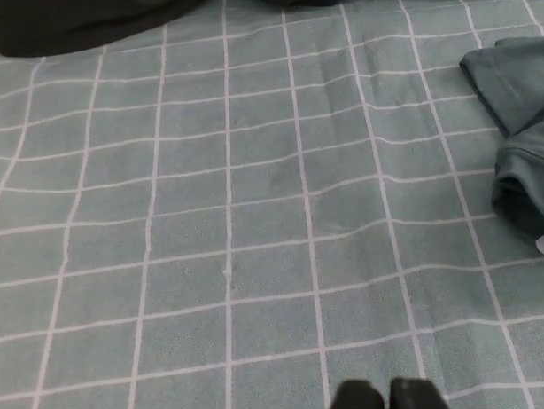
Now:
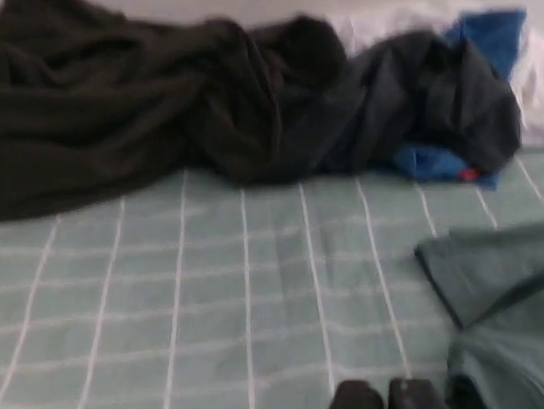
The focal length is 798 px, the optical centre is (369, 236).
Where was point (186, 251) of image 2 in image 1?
[232, 74]
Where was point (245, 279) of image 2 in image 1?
[293, 98]
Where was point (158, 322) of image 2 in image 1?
[212, 142]
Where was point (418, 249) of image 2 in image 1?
[464, 62]
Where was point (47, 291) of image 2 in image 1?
[102, 118]
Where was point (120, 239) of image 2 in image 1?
[167, 65]
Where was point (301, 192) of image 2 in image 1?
[343, 12]
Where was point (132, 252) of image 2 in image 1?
[179, 77]
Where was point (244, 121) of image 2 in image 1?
out of view
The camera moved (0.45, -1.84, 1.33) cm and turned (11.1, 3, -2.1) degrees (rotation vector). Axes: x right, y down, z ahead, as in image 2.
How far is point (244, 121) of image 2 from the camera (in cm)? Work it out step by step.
Match in image 1: out of view, so can't triangulate
Estimated depth ≈ 63.5 cm
